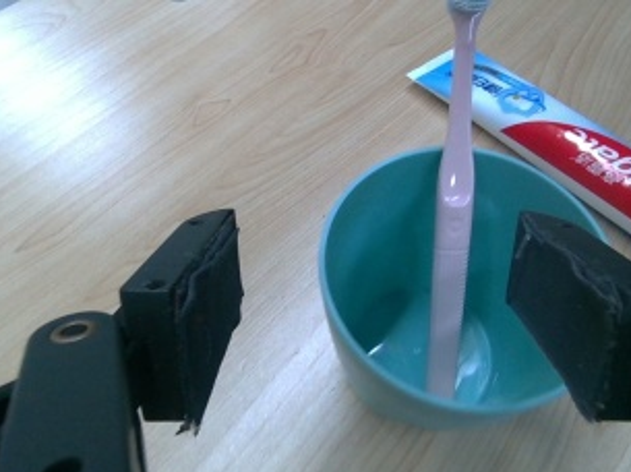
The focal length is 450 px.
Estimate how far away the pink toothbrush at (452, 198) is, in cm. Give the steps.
Physical size ≈ 1.2 cm
Edges: (437, 197), (472, 200)
Size in the image = √((472 − 437)² + (200 − 197)²) = 35 px
Distance = focal length × physical size / size in the image = 450 × 1.2 / 35 = 15.4 cm
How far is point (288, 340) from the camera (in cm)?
22.3
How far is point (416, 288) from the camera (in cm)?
22.2
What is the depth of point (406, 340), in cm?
21.8
